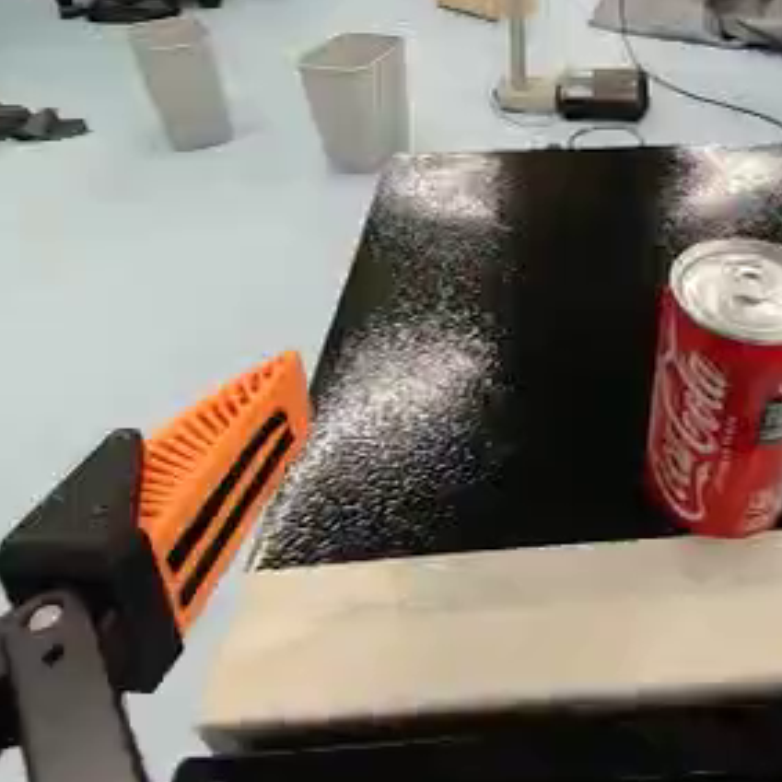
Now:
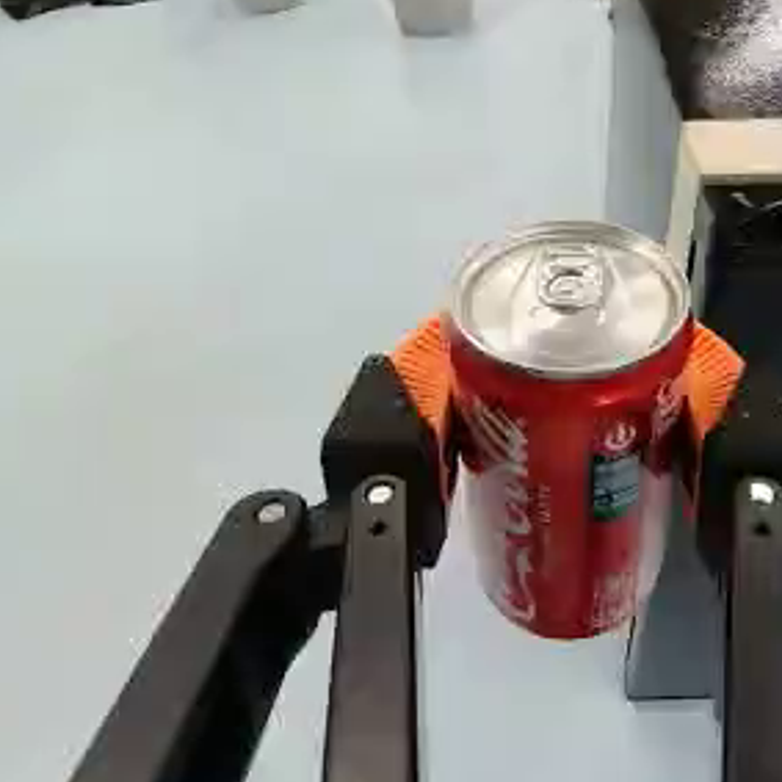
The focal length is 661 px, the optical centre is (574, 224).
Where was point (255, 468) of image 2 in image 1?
hidden
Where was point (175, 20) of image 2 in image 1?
[100, 155]
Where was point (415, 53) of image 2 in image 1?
[335, 187]
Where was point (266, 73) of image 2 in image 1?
[176, 216]
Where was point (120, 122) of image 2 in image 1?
[4, 275]
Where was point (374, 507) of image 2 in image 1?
on the gripper
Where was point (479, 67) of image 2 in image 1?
hidden
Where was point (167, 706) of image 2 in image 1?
on the gripper
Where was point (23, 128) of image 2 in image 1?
out of view
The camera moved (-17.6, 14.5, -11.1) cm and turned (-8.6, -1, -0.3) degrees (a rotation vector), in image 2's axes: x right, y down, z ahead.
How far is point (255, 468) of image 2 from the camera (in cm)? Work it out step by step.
Same point in image 1: hidden, so can't triangulate
Depth by eye ~ 101.8 cm
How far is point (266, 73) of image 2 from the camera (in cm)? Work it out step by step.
Same point in image 1: (176, 216)
Lens distortion: small
Without the rotation = (176, 216) rotated by (8.6, 1, 0.3) degrees = (187, 114)
Shift in x = 187 - 266 = -79 px
Pixels from centre = 187 - 574 = -387 px
Depth = (focal length * move right - pixels from centre * move ahead) / shift = (661 * (-17.6) - (-387) * (-11.1)) / (-79) = (-11633.6 - 4295.7) / (-79) = -15929.3 / (-79) = 201.6 cm
